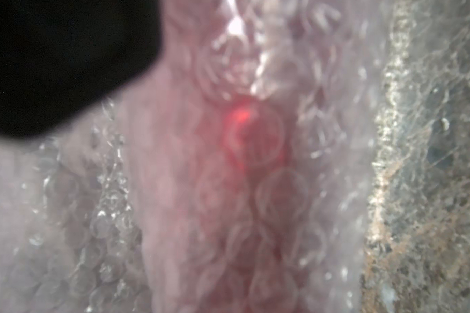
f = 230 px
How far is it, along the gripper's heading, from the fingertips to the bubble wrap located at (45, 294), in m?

0.029 m more.

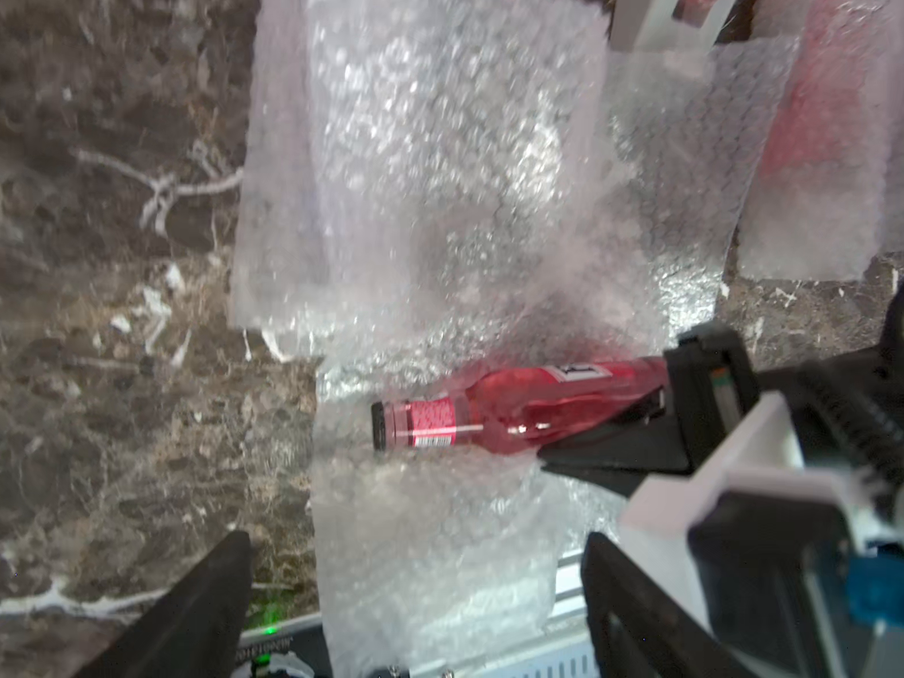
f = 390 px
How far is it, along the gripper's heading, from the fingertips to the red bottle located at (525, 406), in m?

0.129 m more.

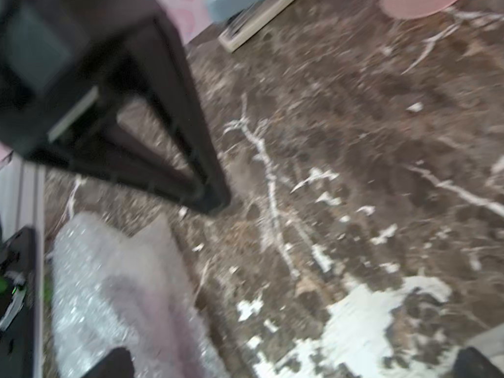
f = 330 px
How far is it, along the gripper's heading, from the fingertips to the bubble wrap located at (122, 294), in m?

0.117 m more.

